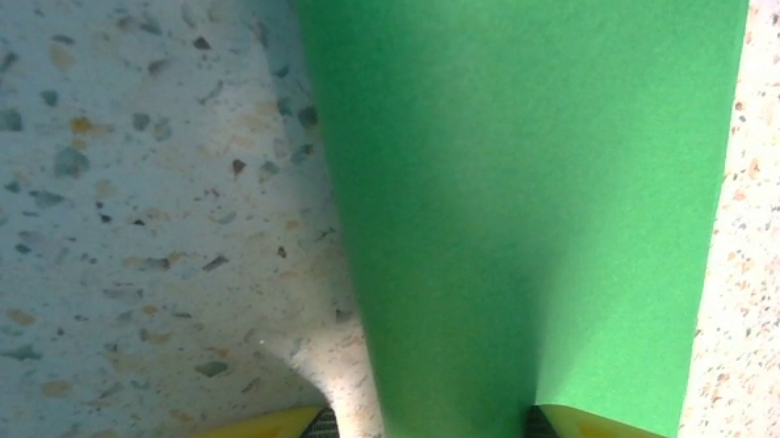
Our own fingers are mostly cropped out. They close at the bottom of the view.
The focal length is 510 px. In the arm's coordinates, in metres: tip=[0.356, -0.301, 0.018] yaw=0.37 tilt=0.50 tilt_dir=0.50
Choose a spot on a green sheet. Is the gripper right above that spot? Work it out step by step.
Green sheet: pixel (523, 84)
Going straight down, the gripper lands at: (423, 423)
Error right in the image ≈ 0.017 m
Error up in the image ≈ 0.060 m
Image right, in the arm's axes = (cos(yaw), sin(yaw)) = (cos(0.37), sin(0.37)) = (0.932, 0.362)
Image up, in the arm's axes = (-sin(yaw), cos(yaw)) = (-0.362, 0.932)
Move = error right * image right + error up * image up = 0.017 * (0.932, 0.362) + 0.060 * (-0.362, 0.932) = (-0.006, 0.062) m
Goal = tip + move = (0.356, -0.301) + (-0.006, 0.062) = (0.350, -0.239) m
Distance to move = sqrt((-0.006)^2 + 0.062^2) = 0.062 m
Lined up (within 0.02 m)? 0.062 >= 0.02, so no
